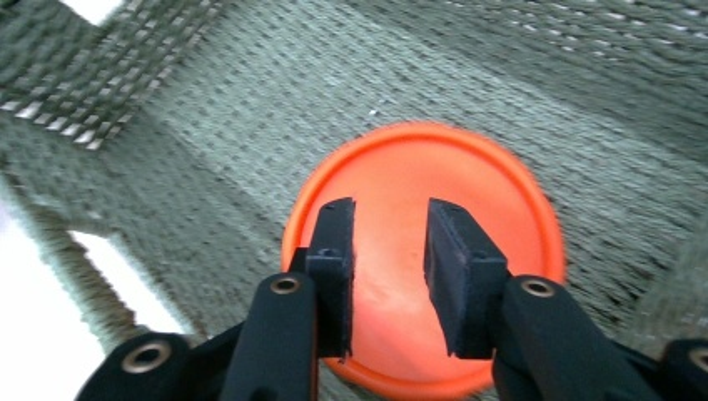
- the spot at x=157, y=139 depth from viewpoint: 30 centimetres
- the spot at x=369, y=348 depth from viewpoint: 19 centimetres
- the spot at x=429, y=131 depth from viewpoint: 21 centimetres
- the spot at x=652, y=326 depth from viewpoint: 16 centimetres
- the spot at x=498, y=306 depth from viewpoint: 7 centimetres
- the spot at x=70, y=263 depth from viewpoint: 14 centimetres
